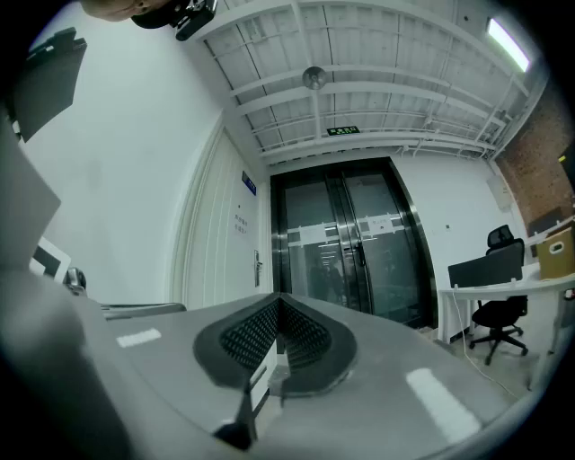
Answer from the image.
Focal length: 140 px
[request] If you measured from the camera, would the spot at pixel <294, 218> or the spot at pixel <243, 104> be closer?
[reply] The spot at pixel <243, 104>
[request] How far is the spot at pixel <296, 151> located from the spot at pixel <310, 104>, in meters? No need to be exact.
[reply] 0.6 metres
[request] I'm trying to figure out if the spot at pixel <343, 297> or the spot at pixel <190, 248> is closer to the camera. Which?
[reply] The spot at pixel <190, 248>
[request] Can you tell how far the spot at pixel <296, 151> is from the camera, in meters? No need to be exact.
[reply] 1.6 metres
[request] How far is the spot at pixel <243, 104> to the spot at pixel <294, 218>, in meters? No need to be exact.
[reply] 1.4 metres
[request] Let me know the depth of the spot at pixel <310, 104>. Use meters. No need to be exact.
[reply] 1.2 metres
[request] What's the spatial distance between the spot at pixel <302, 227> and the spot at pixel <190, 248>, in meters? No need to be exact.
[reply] 1.3 metres
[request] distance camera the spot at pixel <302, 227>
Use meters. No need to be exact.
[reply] 1.7 metres
